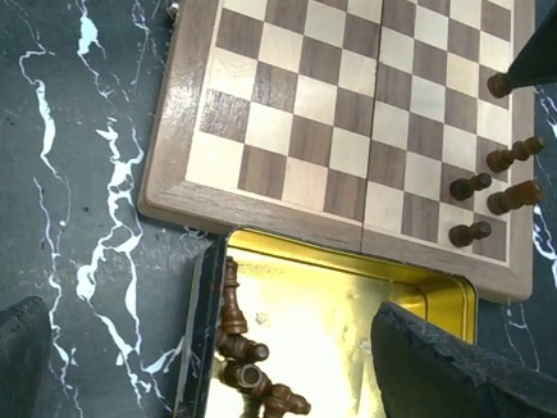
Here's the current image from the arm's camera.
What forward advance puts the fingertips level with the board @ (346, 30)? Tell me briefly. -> 286 mm forward.
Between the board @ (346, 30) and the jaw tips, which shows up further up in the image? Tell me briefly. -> The board @ (346, 30) is further up in the image.
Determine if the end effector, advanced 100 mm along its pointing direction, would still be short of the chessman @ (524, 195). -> yes
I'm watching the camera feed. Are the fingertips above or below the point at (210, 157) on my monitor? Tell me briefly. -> In the photo, the fingertips are below the point at (210, 157).
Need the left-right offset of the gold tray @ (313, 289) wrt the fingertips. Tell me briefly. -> About 65 mm to the right.
